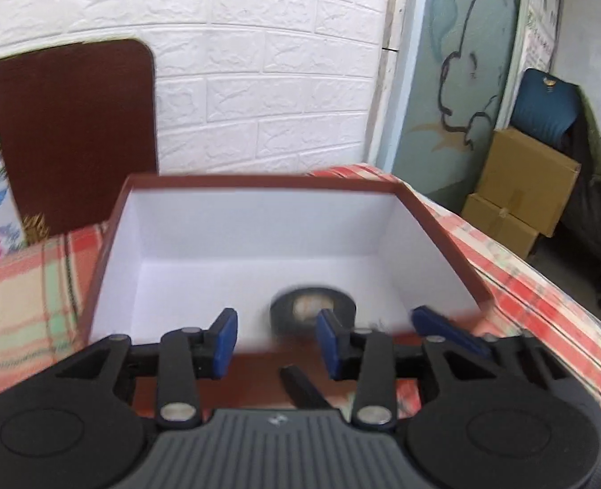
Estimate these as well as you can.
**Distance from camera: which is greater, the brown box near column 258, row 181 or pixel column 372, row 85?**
Pixel column 372, row 85.

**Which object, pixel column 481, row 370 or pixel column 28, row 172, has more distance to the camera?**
Pixel column 28, row 172.

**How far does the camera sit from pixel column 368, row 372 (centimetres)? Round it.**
8 centimetres.

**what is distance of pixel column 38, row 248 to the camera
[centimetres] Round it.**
32 centimetres.

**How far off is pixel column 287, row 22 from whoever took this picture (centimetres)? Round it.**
44 centimetres.

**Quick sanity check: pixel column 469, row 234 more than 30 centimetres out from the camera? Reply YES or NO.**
YES.

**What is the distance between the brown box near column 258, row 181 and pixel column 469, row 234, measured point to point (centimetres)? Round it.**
36 centimetres.

